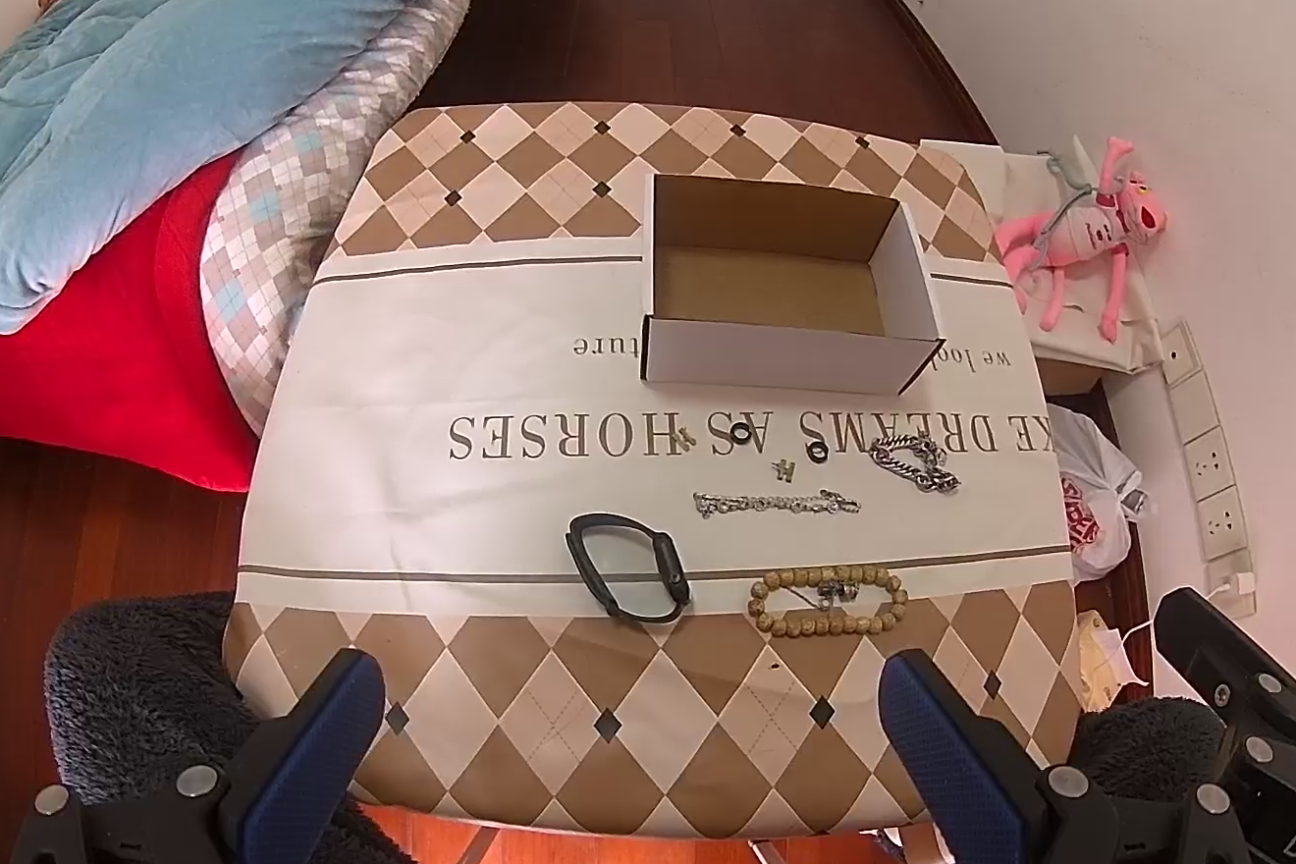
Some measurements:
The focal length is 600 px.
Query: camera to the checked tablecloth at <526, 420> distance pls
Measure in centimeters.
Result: Roughly 37.3 centimeters from the viewpoint.
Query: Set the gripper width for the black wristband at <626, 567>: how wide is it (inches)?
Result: 2.1 inches wide.
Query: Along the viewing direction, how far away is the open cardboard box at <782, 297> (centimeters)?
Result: Depth: 40.6 centimeters.
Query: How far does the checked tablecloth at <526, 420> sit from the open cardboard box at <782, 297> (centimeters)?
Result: Around 19.8 centimeters.
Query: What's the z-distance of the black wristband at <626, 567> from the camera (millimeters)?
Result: 342 millimeters from the camera.
